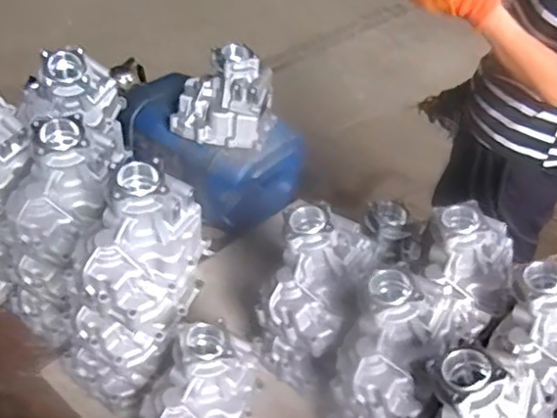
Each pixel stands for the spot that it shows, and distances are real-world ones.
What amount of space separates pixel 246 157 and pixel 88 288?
61.9 cm

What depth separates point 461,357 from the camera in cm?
96.4

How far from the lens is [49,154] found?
107.3 centimetres

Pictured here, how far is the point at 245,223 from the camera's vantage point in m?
1.63

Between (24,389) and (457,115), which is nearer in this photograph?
(24,389)

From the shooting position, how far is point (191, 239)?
110.0cm

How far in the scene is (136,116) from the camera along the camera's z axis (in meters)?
1.63

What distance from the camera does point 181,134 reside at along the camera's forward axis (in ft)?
5.00

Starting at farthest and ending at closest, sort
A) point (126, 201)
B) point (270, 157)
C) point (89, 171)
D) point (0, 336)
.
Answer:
1. point (270, 157)
2. point (0, 336)
3. point (89, 171)
4. point (126, 201)

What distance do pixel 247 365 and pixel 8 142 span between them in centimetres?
60.8

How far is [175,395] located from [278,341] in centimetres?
24.0

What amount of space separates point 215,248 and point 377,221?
1.442ft

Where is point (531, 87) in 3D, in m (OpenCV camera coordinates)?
(0.487, -0.237, 1.231)

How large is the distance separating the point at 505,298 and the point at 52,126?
90.9 cm

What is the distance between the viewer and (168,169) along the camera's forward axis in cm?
156.1

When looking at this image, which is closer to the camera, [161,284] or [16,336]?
[161,284]

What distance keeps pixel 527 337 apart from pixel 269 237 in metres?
0.62

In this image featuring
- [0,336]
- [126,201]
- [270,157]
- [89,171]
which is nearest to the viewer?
[126,201]

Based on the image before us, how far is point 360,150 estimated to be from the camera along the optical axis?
2708 millimetres

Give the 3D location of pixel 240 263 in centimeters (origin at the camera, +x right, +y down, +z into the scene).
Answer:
(-9.6, 13.2, 154.7)

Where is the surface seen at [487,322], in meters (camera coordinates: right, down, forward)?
(0.393, 0.213, 1.223)

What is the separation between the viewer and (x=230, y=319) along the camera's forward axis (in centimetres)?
153.1

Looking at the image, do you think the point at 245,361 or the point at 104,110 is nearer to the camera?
the point at 245,361
